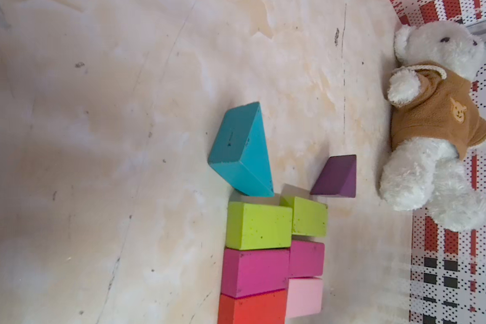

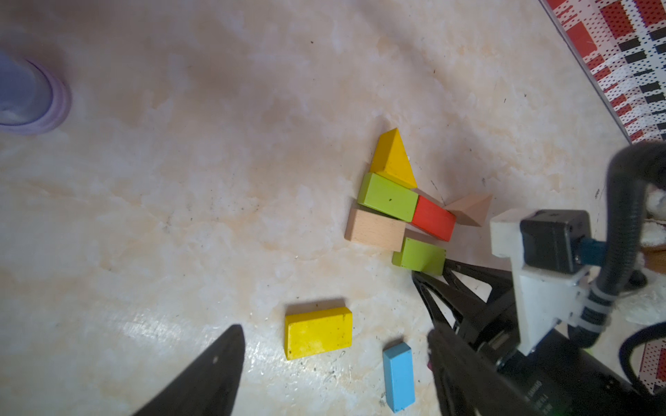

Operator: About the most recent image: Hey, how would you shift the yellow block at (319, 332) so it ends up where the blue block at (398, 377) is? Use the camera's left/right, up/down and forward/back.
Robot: 0.078 metres to the right, 0.062 metres down and 0.037 metres forward.
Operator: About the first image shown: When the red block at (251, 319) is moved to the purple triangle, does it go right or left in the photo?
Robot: Right.
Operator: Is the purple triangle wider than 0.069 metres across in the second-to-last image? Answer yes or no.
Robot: No.
